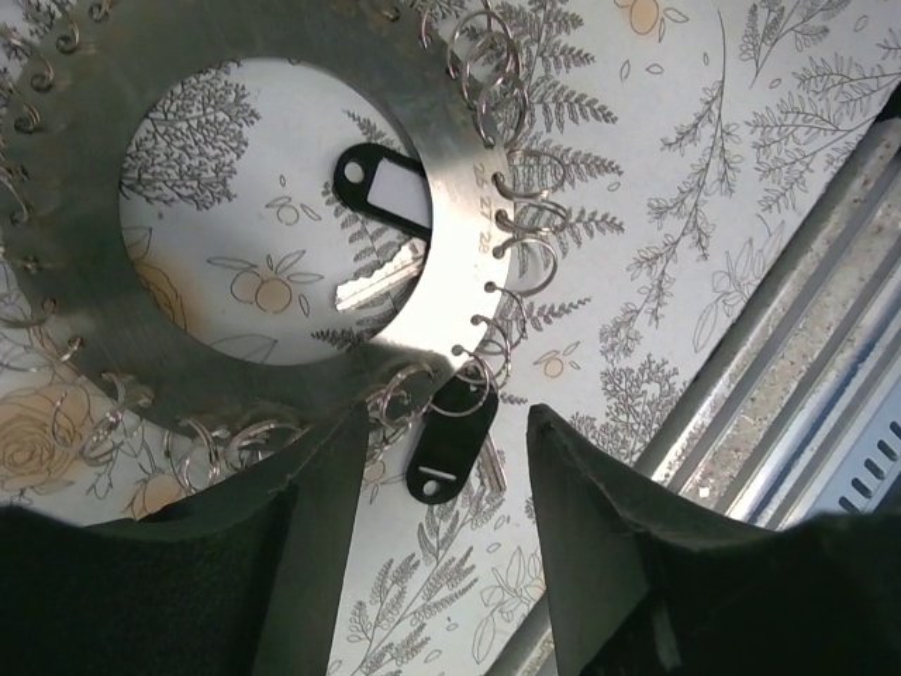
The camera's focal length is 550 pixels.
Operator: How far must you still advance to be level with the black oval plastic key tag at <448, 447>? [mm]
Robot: 13mm
